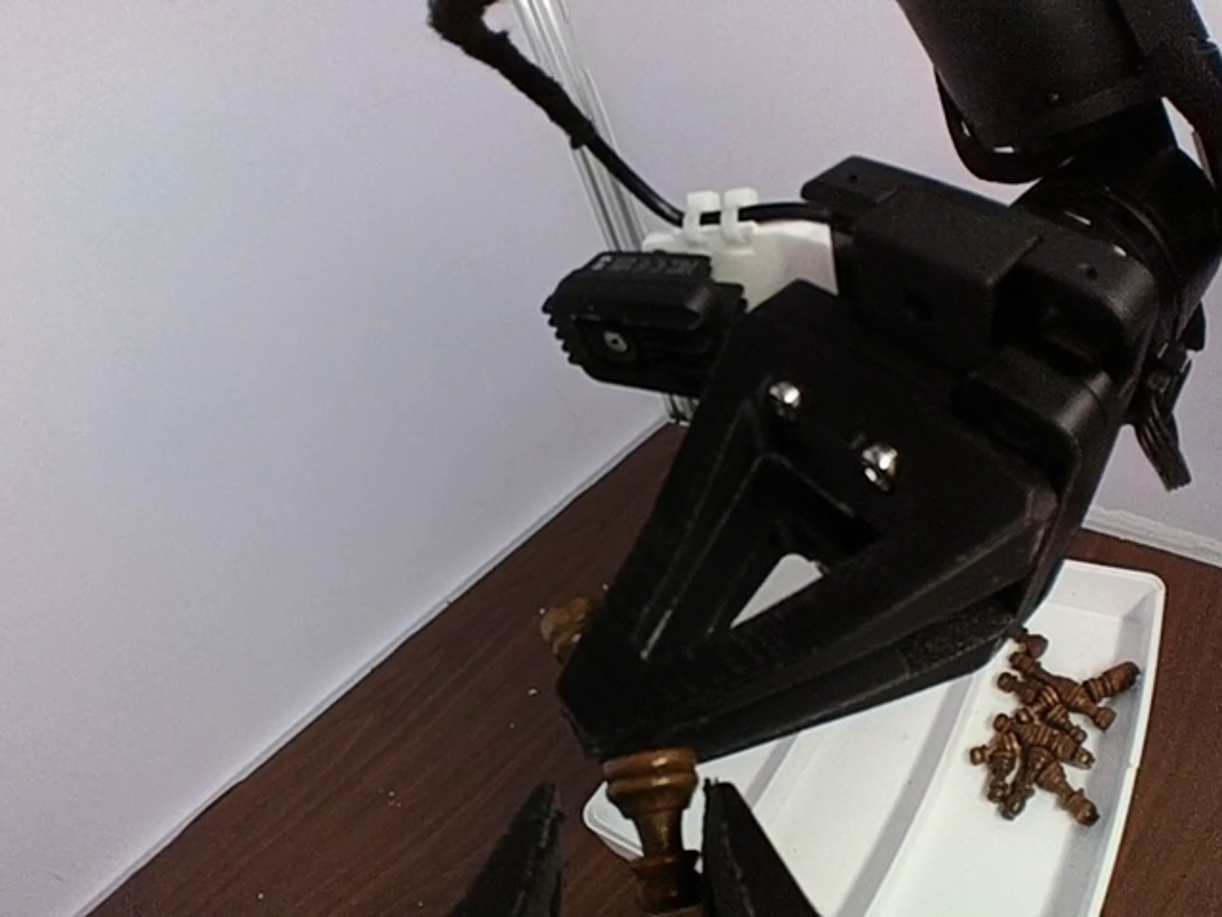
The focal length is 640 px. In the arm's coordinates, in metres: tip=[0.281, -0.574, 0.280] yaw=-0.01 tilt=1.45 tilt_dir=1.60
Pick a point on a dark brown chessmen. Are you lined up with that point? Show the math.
Dark brown chessmen: pixel (652, 784)
Spot straight below the gripper: (634, 811)
Gap right in the picture ≈ 0.003 m
Gap up in the picture ≈ 0.003 m
Picture right, in the arm's axes = (cos(yaw), sin(yaw)) = (cos(-0.01), sin(-0.01)) = (1.000, -0.010)
Picture up, in the arm's axes = (-sin(yaw), cos(yaw)) = (0.010, 1.000)
Move = gap right * picture right + gap up * picture up = 0.003 * (1.000, -0.010) + 0.003 * (0.010, 1.000) = (0.003, 0.003) m
New position = tip + move = (0.281, -0.574) + (0.003, 0.003) = (0.284, -0.571) m
Distance to move = sqrt(0.003^2 + 0.003^2) = 0.004 m
Lined up (within 0.02 m)? 0.004 < 0.02, so yes
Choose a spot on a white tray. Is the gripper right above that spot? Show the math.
White tray: pixel (875, 812)
Spot straight below the gripper: (634, 811)
Gap right in the picture ≈ 0.060 m
Gap up in the picture ≈ 0.113 m
Picture right, in the arm's axes = (cos(yaw), sin(yaw)) = (cos(-0.01), sin(-0.01)) = (1.000, -0.010)
Picture up, in the arm's axes = (-sin(yaw), cos(yaw)) = (0.010, 1.000)
Move = gap right * picture right + gap up * picture up = 0.060 * (1.000, -0.010) + 0.113 * (0.010, 1.000) = (0.061, 0.112) m
New position = tip + move = (0.281, -0.574) + (0.061, 0.112) = (0.342, -0.462) m
Distance to move = sqrt(0.061^2 + 0.112^2) = 0.128 m
Lined up (within 0.02 m)? 0.128 >= 0.02, so no
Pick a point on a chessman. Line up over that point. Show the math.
Chessman: pixel (1028, 753)
Spot straight below the gripper: (634, 811)
Gap right in the picture ≈ 0.152 m
Gap up in the picture ≈ 0.116 m
Picture right, in the arm's axes = (cos(yaw), sin(yaw)) = (cos(-0.01), sin(-0.01)) = (1.000, -0.010)
Picture up, in the arm's axes = (-sin(yaw), cos(yaw)) = (0.010, 1.000)
Move = gap right * picture right + gap up * picture up = 0.152 * (1.000, -0.010) + 0.116 * (0.010, 1.000) = (0.153, 0.114) m
New position = tip + move = (0.281, -0.574) + (0.153, 0.114) = (0.434, -0.460) m
Distance to move = sqrt(0.153^2 + 0.114^2) = 0.191 m
Lined up to begin with (within 0.02 m)? 0.191 >= 0.02, so no
